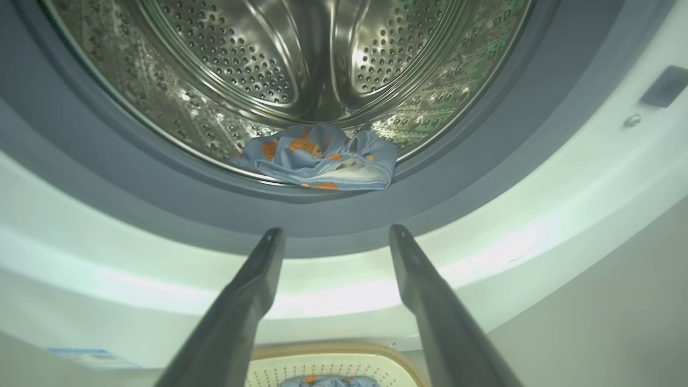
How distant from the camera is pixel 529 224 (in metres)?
0.185

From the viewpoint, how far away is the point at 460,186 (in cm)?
15.2

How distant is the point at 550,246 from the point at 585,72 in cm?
13.3

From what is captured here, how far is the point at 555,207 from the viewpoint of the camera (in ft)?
0.571

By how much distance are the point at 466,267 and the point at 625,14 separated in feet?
0.578

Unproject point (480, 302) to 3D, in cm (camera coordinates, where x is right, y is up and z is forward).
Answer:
(13.5, -11.1, 25.8)

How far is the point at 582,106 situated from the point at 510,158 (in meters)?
0.037

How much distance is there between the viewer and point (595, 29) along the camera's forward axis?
9.7 centimetres

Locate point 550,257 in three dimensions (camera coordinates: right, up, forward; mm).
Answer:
(161, -53, 202)

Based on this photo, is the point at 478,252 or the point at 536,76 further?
the point at 478,252

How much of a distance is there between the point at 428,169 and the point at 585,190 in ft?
0.322

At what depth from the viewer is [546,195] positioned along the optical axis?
6.58 inches

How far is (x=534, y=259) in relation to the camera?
0.654ft

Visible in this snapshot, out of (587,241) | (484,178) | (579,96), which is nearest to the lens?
(579,96)

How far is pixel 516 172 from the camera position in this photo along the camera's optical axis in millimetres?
146

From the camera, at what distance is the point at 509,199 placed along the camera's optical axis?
16.6cm

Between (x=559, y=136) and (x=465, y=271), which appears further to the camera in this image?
(x=465, y=271)
